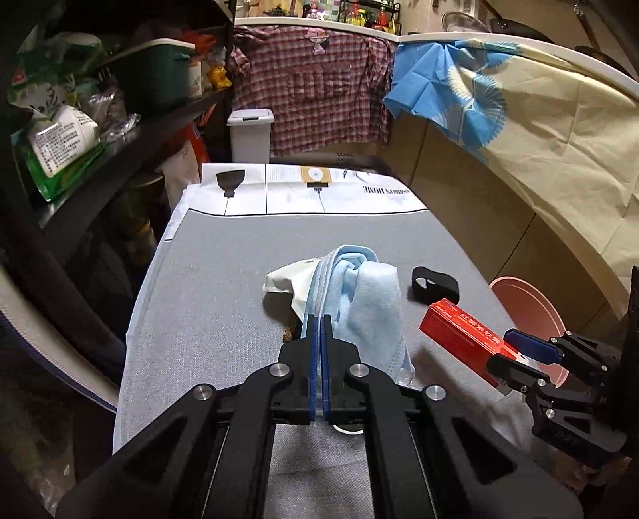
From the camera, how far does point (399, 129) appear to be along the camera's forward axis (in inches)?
40.84

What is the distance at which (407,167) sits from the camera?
1.03 meters

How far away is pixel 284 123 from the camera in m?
1.06

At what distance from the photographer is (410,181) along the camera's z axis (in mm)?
1035

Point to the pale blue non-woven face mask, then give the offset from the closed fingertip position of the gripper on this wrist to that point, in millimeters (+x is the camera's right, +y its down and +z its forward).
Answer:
(360, 304), offset (22, -12, -2)

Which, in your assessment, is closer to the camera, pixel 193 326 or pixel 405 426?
pixel 405 426

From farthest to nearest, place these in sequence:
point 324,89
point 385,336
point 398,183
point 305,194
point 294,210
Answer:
point 324,89 > point 398,183 > point 305,194 > point 294,210 > point 385,336

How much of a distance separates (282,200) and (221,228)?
0.401 ft

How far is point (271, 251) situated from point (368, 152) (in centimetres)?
120.7

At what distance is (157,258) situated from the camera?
0.27 meters

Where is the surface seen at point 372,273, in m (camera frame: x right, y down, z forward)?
(0.028, 0.007, 0.130)

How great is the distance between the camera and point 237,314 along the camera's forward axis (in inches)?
9.54

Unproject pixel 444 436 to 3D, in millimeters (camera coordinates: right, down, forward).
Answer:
(33, 46, 46)

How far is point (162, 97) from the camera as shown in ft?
1.10

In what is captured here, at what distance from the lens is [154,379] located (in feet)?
0.54

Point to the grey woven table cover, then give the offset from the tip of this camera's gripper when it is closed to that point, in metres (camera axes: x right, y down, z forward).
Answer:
(224, 280), offset (-0.112, -0.012, 0.142)

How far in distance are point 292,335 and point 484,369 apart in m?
0.18

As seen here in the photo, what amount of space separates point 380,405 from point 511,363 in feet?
0.45

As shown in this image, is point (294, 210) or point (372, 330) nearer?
point (372, 330)
